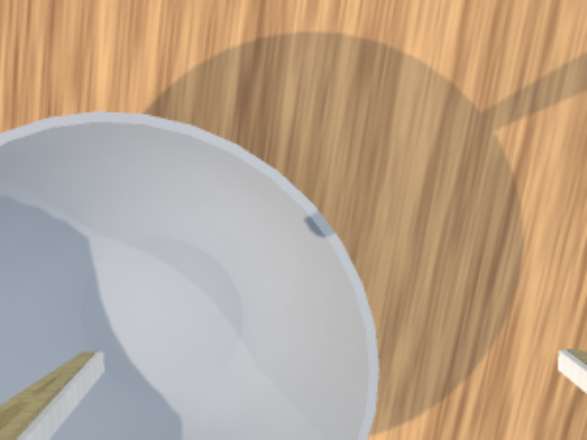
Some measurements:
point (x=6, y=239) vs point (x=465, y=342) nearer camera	point (x=6, y=239)
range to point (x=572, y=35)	183 mm
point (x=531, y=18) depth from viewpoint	182 mm
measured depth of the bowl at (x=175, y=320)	201 mm
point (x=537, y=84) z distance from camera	186 mm
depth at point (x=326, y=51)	185 mm
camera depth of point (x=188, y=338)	202 mm
